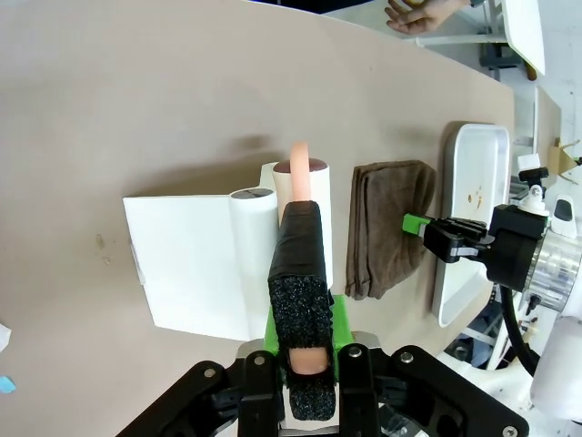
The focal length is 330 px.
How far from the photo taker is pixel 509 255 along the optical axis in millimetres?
276

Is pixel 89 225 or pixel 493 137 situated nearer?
pixel 89 225

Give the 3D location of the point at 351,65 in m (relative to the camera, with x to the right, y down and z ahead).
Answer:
(0.055, -0.174, 0.301)

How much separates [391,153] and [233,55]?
22.4 cm

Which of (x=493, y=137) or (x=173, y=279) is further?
(x=493, y=137)

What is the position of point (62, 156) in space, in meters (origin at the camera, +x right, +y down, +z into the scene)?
(-0.149, -0.050, 0.167)

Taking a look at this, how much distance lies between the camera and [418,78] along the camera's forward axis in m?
0.381

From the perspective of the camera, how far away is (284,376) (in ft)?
0.386

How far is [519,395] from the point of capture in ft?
2.108

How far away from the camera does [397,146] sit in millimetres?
380

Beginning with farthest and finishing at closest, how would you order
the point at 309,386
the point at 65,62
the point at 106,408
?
the point at 106,408, the point at 65,62, the point at 309,386

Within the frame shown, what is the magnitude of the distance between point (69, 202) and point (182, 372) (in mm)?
172

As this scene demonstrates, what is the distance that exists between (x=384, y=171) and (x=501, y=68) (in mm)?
3908

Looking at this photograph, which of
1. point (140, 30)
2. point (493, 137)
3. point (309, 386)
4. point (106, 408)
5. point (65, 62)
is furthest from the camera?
point (493, 137)

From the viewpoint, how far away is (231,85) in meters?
0.230

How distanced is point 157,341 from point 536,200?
0.375 metres

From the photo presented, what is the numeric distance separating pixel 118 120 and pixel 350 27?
9.60 inches

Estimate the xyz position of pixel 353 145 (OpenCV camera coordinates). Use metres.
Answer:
(0.058, -0.094, 0.329)

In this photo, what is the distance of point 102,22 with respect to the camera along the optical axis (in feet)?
0.510

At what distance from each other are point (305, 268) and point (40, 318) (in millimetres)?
200

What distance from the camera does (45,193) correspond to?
0.540 feet

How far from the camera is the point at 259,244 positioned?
0.170 meters

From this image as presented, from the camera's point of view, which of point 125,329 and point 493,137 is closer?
point 125,329
